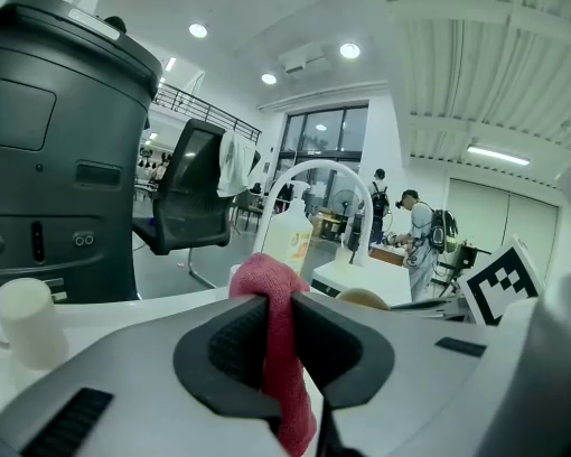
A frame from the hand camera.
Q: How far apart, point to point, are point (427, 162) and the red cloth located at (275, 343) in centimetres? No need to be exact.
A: approximately 509cm
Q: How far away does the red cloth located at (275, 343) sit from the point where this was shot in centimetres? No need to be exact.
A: approximately 10cm
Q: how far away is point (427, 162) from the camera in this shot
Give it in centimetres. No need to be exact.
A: approximately 334cm
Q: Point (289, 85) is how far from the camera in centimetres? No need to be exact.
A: approximately 493cm
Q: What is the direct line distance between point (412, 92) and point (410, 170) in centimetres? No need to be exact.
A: approximately 244cm
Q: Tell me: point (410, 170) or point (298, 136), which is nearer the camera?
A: point (410, 170)
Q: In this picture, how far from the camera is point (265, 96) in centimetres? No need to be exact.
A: approximately 561cm
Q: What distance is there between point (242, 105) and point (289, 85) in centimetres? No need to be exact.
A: approximately 193cm
